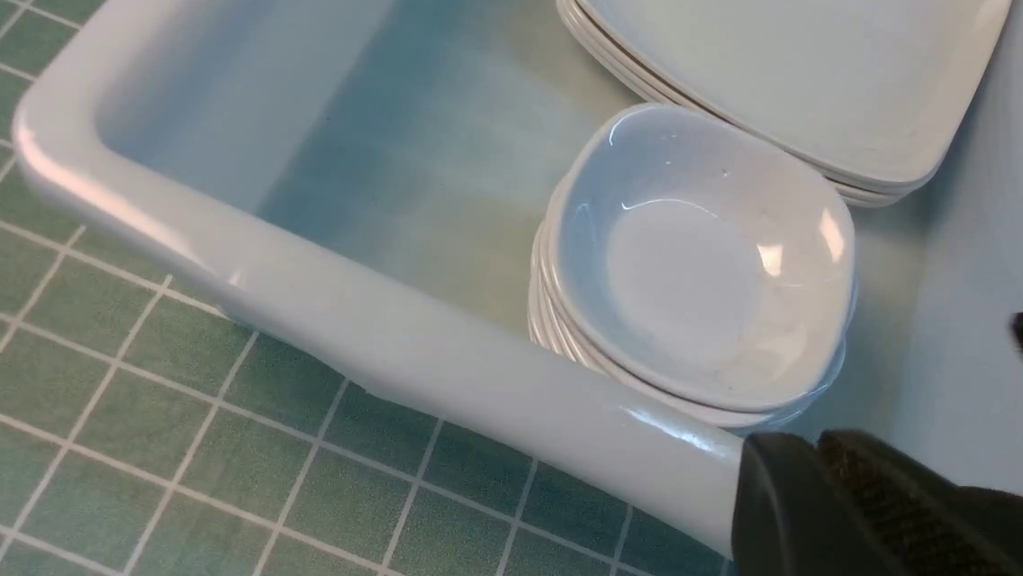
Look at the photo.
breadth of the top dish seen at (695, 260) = 0.13 m.
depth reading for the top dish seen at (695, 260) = 0.36 m.
